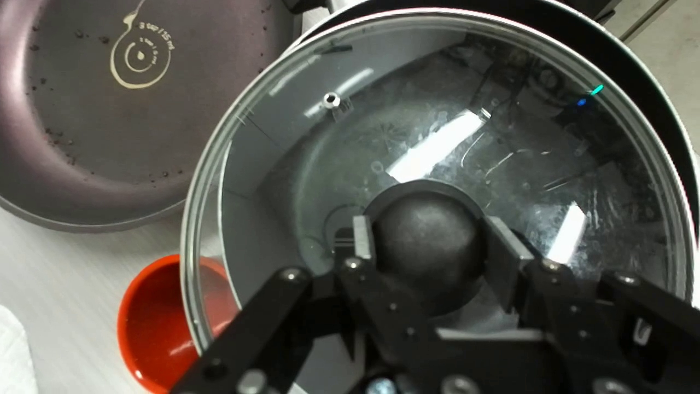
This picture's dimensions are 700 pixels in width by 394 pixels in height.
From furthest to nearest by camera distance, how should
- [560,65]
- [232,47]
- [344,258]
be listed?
1. [232,47]
2. [560,65]
3. [344,258]

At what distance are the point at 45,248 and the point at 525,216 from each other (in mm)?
388

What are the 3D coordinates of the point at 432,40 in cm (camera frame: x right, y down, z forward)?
(4.1, -7.8, 19.9)

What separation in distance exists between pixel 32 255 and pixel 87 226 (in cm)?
10.6

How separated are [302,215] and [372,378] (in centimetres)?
12.8

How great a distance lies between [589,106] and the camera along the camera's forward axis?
0.191 meters

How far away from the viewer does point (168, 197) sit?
1.057ft

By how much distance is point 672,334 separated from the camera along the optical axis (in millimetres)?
101

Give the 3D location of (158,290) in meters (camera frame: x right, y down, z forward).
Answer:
(-0.134, 0.066, 0.282)

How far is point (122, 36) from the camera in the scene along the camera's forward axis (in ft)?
1.170

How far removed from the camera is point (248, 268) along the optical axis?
202 mm

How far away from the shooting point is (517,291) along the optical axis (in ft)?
0.443

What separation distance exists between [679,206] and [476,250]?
0.327ft

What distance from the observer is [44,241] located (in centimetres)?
35.4

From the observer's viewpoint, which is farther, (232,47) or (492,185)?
(232,47)

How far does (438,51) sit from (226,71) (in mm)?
208

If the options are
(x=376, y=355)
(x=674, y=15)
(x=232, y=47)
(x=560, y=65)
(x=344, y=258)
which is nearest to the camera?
(x=376, y=355)

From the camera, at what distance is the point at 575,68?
0.188 metres

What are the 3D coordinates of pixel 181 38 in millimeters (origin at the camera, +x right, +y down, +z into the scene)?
(-147, -138, 349)

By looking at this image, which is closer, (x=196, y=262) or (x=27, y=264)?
(x=196, y=262)

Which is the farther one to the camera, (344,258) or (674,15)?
(674,15)

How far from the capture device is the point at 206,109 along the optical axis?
1.119 ft

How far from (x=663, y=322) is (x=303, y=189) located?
6.04 inches
